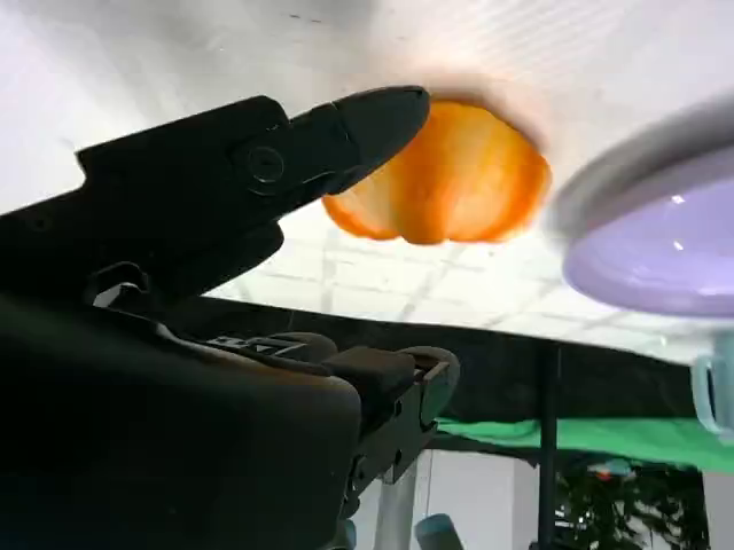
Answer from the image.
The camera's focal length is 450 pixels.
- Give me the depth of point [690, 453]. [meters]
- 0.780m
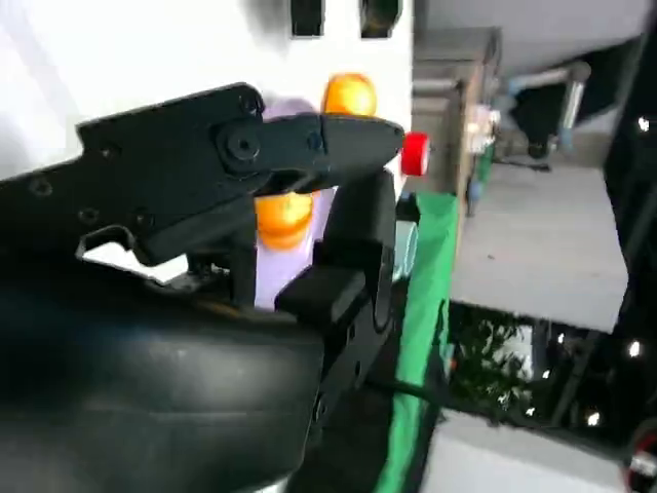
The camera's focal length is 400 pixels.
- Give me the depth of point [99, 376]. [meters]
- 0.051m
